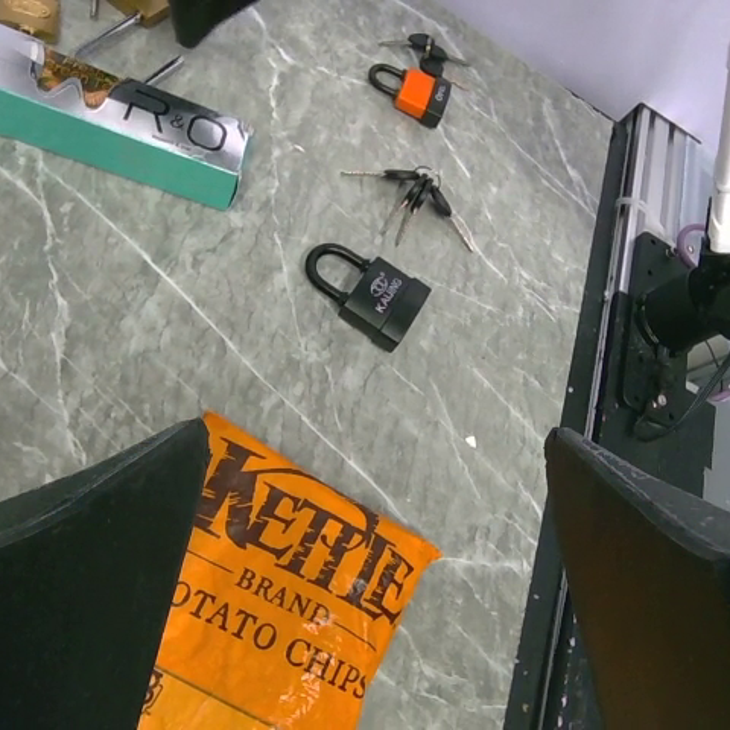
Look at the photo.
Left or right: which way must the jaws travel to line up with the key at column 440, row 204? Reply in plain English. Right.
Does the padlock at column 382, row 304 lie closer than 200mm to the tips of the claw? No
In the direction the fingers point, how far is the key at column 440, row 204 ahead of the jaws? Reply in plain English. The key at column 440, row 204 is 336mm ahead.
